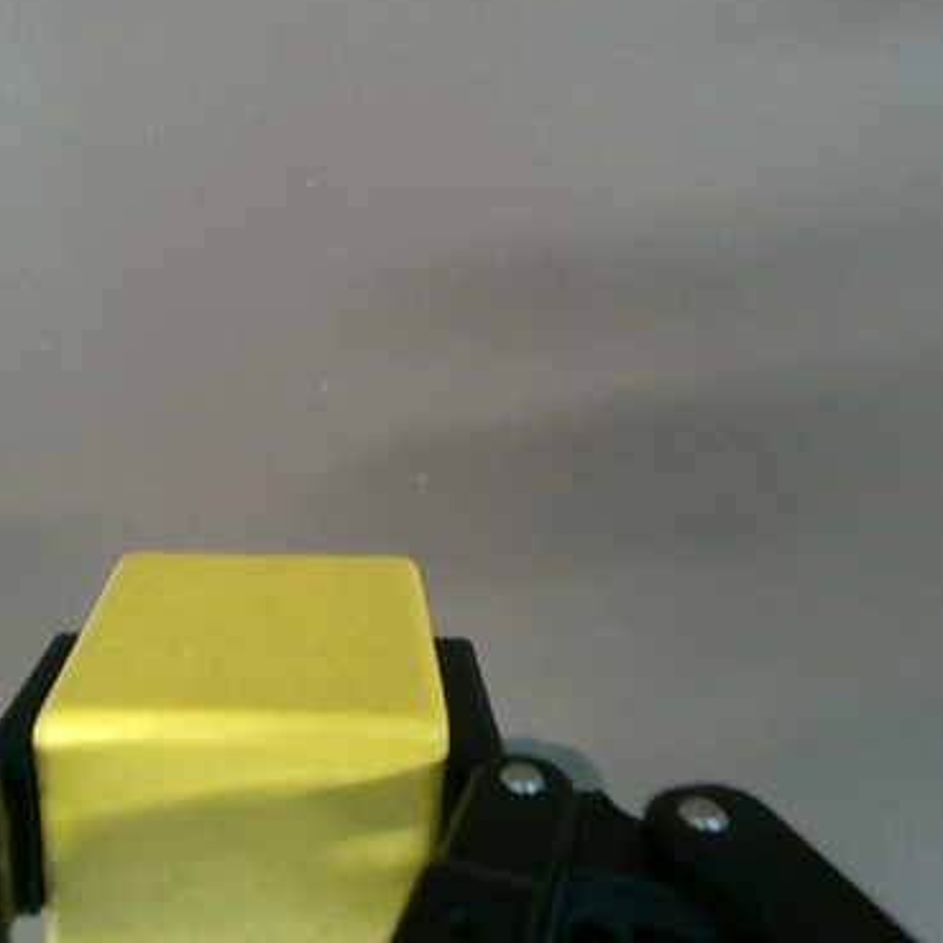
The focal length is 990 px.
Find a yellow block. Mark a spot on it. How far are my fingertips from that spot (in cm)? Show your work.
Where the fingertips would meet: pixel (268, 693), depth ≈ 16.4 cm
Yellow block: pixel (238, 737), depth ≈ 12.2 cm
Ahead = object depth - fingertip depth = 12.2 - 16.4 = -4.2 cm
Right of the fingertips ≈ -0.1 cm
Down from the fingertips ≈ -1.0 cm
Straight-line distance = sqrt(ahead^2 + right^2 + down^2) = sqrt((-4.2)^2 + (-0.1)^2 + (-1.0)^2) = 4.3 cm
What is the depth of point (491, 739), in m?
0.125
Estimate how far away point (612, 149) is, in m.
0.324
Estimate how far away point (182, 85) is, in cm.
31.2
